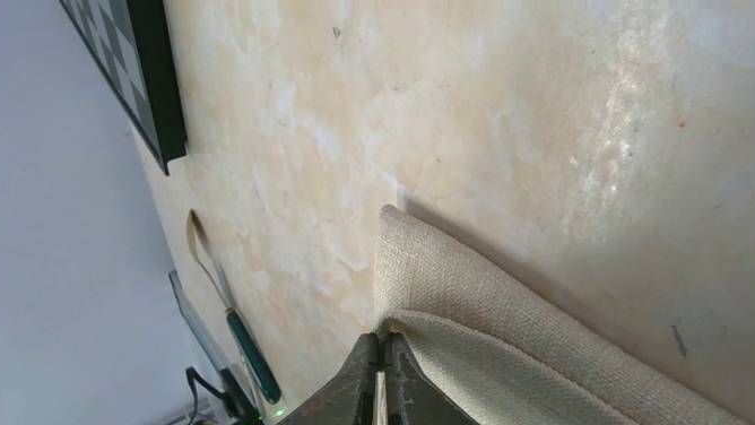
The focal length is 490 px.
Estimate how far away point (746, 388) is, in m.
0.088
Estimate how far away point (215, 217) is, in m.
0.373
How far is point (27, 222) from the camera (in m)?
0.575
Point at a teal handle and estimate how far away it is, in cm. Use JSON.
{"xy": [239, 330], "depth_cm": 41.1}
